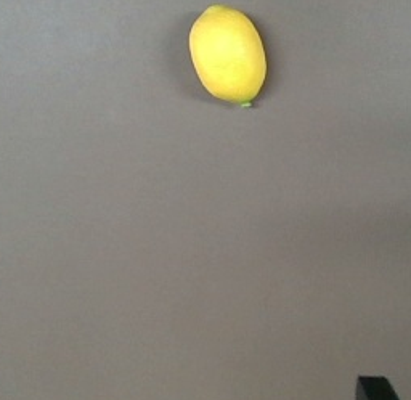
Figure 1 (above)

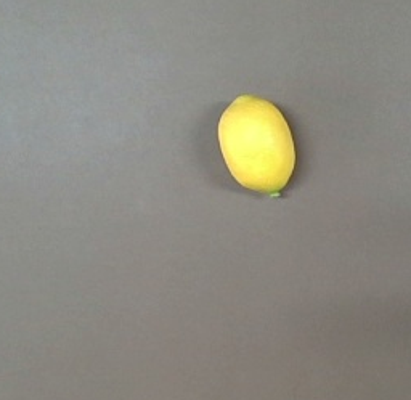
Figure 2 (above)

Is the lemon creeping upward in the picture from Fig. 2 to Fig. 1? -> yes
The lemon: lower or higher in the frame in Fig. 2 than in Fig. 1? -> lower
